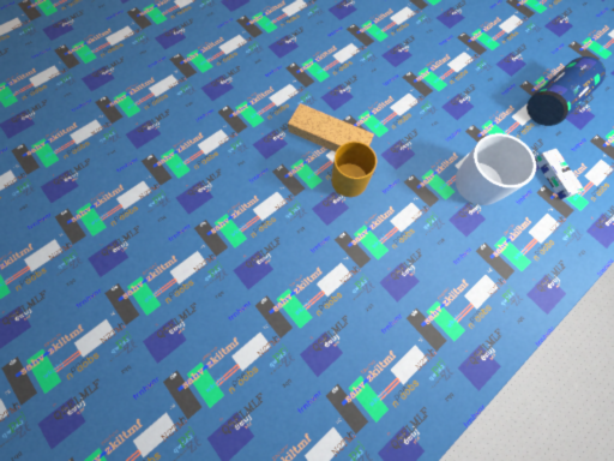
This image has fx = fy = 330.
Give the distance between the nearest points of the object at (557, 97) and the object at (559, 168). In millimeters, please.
48

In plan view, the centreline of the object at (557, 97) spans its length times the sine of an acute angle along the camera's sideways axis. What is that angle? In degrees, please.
45

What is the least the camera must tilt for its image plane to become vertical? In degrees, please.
71

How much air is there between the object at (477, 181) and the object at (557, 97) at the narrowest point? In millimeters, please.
126

